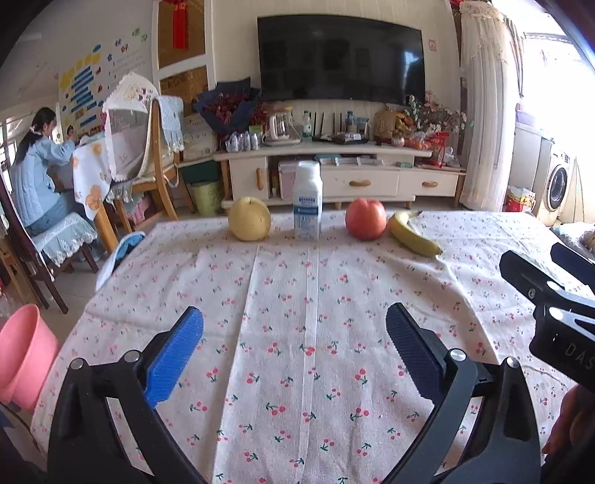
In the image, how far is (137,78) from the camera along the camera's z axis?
2.743 feet

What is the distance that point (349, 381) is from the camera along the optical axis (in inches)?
7.59

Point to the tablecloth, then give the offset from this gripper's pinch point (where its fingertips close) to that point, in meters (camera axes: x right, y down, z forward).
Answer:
(283, 335), offset (-0.012, 0.072, 0.118)

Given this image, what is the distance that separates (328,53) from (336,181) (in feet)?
3.042

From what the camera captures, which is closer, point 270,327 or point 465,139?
point 270,327

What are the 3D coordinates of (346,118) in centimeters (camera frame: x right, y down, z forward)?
(38.0, -90.4, 144.6)

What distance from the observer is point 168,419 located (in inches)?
5.90

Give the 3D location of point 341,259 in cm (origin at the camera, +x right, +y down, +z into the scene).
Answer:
(7.6, 2.6, 36.1)

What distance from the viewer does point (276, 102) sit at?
137.1cm

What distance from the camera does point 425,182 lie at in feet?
4.529

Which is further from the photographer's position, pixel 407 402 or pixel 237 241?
pixel 237 241

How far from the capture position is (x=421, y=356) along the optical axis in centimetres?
7.1

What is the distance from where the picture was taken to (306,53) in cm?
114.1

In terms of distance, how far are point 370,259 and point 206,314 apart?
0.263 meters

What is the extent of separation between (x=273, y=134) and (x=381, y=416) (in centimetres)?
139.9

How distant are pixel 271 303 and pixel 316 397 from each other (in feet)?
0.457

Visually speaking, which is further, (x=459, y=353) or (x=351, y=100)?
(x=351, y=100)

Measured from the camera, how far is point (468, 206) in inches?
54.04
